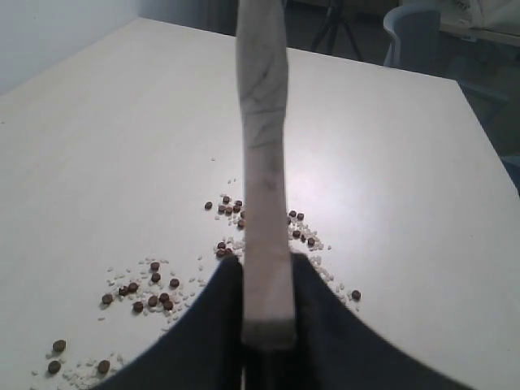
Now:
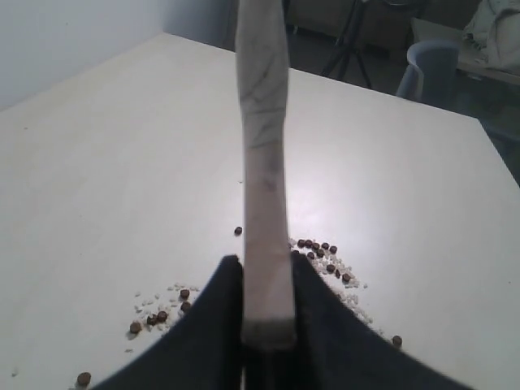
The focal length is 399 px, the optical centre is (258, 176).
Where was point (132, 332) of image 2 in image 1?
[104, 303]
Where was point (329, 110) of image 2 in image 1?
[305, 83]
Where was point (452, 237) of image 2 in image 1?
[419, 197]
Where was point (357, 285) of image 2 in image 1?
[321, 248]
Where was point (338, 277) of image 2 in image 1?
[303, 241]
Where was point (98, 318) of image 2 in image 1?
[73, 292]
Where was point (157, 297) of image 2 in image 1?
[128, 271]
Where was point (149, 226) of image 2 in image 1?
[122, 206]
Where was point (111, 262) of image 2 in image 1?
[85, 241]
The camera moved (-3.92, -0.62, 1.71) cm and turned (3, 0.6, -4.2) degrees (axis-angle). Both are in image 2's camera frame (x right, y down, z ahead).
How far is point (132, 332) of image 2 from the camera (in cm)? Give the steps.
In image 1: (104, 303)
Lens distortion: small
With the camera's turn undone = (104, 303) rotated by (-3, -0.6, 4.2) degrees = (87, 315)
Parallax in x = 87 − 132 = -45 px
Pixels from centre = 87 − 258 = -171 px
Depth = (focal length × move right − pixels from centre × move ahead) ÷ parallax = (399 × (-3.92) − (-171) × 1.71) ÷ (-45) = (-1564.08 − (-292.41)) ÷ (-45) = -1271.67 ÷ (-45) = 28.3 cm
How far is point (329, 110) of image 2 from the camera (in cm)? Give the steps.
In image 1: (305, 83)
Lens distortion: small
With the camera's turn undone = (305, 83) rotated by (-3, -0.6, 4.2) degrees = (306, 108)
Parallax in x = 306 − 329 = -23 px
Pixels from centre = 306 − 258 = 48 px
Depth = (focal length × move right − pixels from centre × move ahead) ÷ parallax = (399 × (-3.92) − 48 × 1.71) ÷ (-23) = (-1564.08 − 82.08) ÷ (-23) = -1646.16 ÷ (-23) = 71.6 cm
